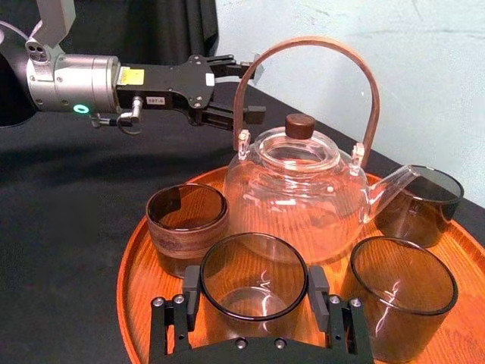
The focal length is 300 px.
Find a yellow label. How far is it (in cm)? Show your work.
Position in the image: (131, 76)
Edges: (120, 75), (144, 78)
Span in the image = sqrt((144 - 120)**2 + (78 - 75)**2) = 24 px
Actual span ~ 2.5 cm
Distance = focal length * actual span / span in the image = 300 * 2.5 / 24 = 31.2 cm
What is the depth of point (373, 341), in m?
0.202
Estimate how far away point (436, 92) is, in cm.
39.5
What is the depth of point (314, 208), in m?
0.252
